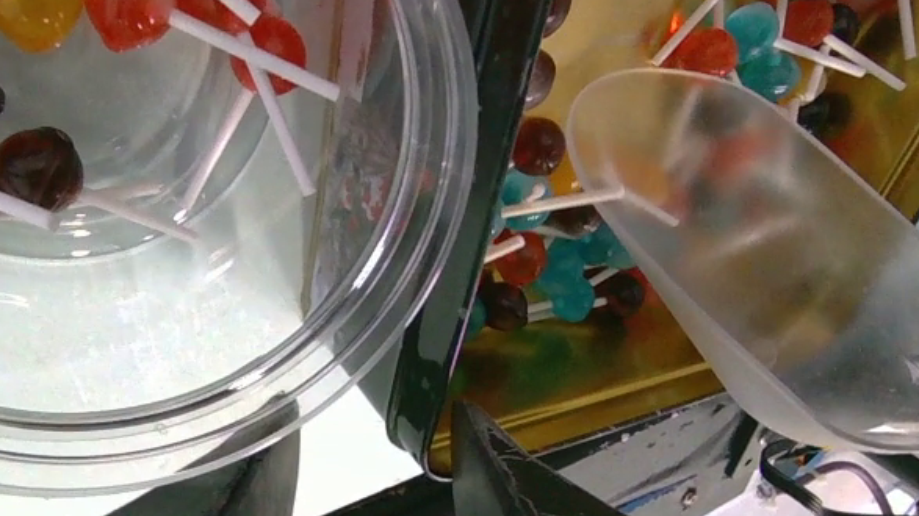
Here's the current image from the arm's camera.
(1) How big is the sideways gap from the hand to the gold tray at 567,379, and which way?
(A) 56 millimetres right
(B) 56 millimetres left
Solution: A
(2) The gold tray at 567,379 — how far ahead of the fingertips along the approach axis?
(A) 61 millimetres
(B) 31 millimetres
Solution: B
